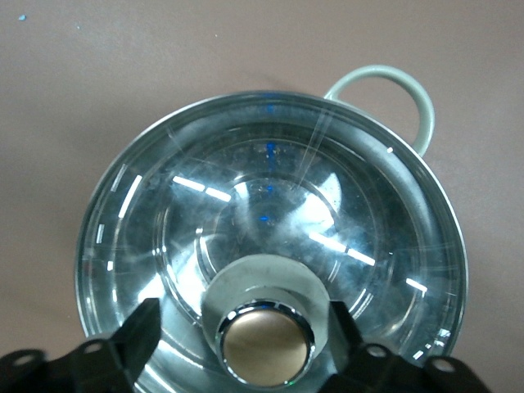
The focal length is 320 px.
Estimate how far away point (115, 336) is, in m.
0.117
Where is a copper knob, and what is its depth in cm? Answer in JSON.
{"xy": [267, 346], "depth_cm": 13.4}
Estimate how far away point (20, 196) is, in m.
0.333
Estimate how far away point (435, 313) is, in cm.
19.5
